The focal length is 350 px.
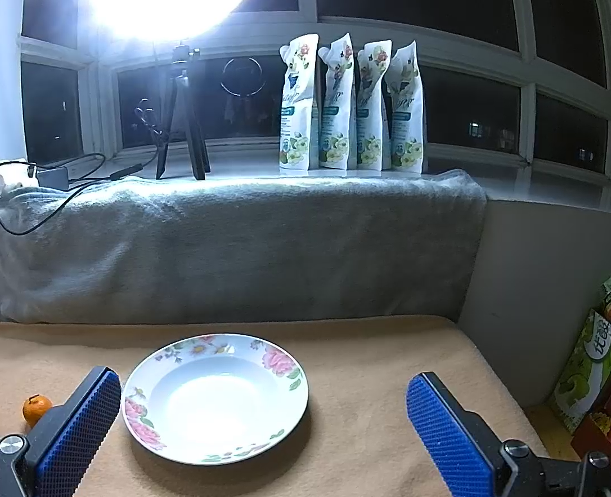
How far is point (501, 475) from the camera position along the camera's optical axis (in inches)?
2.31

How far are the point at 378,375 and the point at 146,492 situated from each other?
268 mm

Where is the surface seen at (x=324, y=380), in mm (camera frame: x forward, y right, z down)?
(360, 23, 142)

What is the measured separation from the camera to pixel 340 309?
44.6cm

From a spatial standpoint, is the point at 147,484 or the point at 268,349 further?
the point at 268,349

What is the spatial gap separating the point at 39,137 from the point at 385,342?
3.226ft

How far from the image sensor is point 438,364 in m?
0.38

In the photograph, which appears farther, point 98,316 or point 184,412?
point 98,316

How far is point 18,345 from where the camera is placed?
358 millimetres

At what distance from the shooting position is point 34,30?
572mm

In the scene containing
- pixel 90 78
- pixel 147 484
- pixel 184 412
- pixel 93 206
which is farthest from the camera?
pixel 90 78

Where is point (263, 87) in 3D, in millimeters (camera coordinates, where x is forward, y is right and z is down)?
(1071, -126, -540)

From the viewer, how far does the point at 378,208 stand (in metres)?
0.40

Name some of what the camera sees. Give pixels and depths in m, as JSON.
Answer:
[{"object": "empty flowered plate", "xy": [214, 397], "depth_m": 0.323}]

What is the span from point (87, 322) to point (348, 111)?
0.50 m

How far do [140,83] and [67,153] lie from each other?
13.62 inches

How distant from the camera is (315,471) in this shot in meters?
0.25

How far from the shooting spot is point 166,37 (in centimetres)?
40.7
